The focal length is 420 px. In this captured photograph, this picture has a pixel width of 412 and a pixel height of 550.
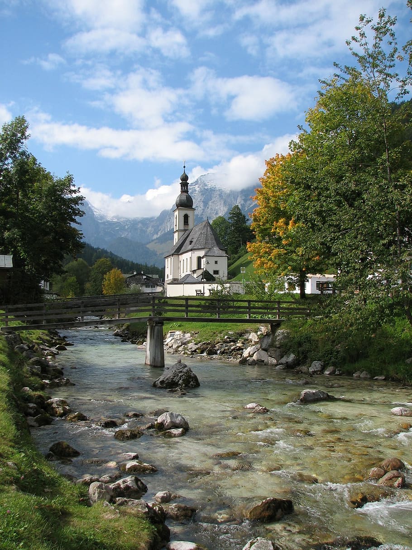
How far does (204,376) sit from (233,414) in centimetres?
791

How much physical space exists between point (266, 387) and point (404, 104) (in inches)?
546

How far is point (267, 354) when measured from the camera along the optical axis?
25.8 metres

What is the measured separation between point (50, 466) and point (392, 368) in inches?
638

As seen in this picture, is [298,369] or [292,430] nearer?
[292,430]

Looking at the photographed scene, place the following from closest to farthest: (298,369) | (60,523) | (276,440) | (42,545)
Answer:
(42,545) → (60,523) → (276,440) → (298,369)

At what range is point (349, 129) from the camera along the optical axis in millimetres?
21281

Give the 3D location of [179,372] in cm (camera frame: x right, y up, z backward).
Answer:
(-118, -427, -1855)

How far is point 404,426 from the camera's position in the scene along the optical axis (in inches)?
460

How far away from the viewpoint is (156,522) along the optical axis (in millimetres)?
6191

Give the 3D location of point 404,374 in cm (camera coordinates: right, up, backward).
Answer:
(871, -436, -1867)

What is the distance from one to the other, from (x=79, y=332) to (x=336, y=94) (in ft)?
140

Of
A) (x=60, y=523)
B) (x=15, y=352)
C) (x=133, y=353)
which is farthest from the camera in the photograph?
(x=133, y=353)

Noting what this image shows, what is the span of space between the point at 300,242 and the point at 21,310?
23.2 m

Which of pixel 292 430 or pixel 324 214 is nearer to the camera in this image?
pixel 292 430

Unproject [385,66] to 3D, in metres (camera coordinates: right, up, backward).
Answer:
(7.18, 8.33, -17.03)

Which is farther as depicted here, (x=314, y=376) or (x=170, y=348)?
(x=170, y=348)

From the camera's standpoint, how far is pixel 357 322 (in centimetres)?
1697

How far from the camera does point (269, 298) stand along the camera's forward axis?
33125 millimetres

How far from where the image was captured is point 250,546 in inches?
225

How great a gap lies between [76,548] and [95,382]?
14.8 metres

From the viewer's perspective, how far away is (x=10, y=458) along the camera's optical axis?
6359 millimetres

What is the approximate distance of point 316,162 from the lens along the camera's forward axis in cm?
2197
